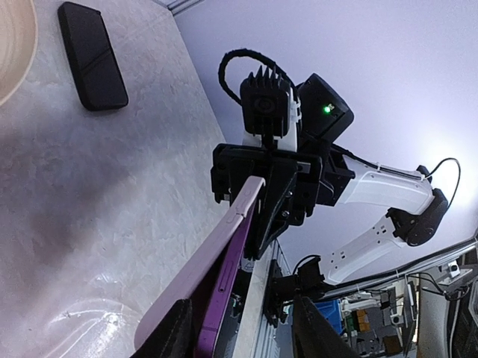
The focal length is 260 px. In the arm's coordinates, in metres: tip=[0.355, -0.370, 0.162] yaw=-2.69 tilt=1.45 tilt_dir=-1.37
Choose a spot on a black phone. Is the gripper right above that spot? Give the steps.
Black phone: pixel (93, 65)
Spot straight below the gripper: (52, 320)
Offset right in the picture ≈ -0.103 m (measured in the arm's xy plane; from this camera angle, the point appears right of the landing spot)
Offset up in the picture ≈ 0.241 m
Picture right, in the arm's axes = (cos(yaw), sin(yaw)) = (cos(-2.69), sin(-2.69)) = (-0.900, -0.436)
Picture up, in the arm's axes = (-sin(yaw), cos(yaw)) = (0.436, -0.900)
Move = offset right × picture right + offset up × picture up = -0.103 × (-0.900, -0.436) + 0.241 × (0.436, -0.900) = (0.198, -0.172) m
Goal = tip + move = (0.355, -0.370) + (0.198, -0.172) = (0.553, -0.542) m
Length of the move = √(0.198² + (-0.172)²) = 0.262 m
Lined up (within 0.02 m)? 0.262 ≥ 0.02, so no
